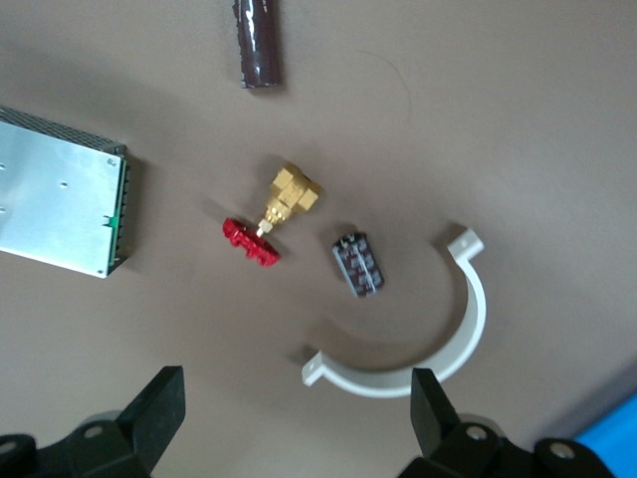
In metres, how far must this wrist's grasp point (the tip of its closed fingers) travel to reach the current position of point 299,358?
0.215

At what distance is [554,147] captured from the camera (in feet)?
0.983

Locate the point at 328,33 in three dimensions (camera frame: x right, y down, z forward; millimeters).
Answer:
(5, -147, 269)

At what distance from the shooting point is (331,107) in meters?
0.288

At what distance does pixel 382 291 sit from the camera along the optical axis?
346 mm

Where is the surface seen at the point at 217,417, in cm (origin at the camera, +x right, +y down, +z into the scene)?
(-10.9, 18.2, 40.0)

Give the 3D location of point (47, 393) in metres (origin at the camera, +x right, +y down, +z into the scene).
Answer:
(-0.276, 0.152, 0.385)

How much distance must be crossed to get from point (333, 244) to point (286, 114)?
0.109 m

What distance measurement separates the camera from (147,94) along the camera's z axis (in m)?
0.282

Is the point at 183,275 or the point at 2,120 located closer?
the point at 2,120

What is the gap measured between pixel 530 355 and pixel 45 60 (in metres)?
0.478

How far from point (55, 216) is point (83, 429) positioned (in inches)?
8.96

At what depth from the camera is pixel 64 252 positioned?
28.9 cm

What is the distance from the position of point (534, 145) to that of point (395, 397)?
26.8 cm

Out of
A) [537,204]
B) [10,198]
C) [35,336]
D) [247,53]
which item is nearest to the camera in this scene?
[247,53]

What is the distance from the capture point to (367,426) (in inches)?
16.01

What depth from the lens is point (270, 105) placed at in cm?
28.6

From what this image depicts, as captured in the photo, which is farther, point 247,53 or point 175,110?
point 175,110

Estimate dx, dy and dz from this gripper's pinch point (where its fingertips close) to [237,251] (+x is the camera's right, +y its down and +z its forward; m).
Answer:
(-0.062, -0.055, 0.166)

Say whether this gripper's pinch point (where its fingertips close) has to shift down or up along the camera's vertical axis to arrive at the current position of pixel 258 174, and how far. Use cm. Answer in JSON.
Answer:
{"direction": "up", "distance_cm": 11.6}

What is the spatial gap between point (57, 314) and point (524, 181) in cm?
42.4

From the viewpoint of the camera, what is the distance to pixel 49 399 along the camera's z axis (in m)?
0.388

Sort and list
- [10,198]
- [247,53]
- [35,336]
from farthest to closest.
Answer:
[35,336] → [10,198] → [247,53]

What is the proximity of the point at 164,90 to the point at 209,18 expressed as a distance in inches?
2.34

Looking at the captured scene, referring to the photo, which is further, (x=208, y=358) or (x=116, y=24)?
(x=208, y=358)

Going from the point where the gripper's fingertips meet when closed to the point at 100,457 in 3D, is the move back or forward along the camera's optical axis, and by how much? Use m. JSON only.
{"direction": "back", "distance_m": 0.072}

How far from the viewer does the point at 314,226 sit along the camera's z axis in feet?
1.059
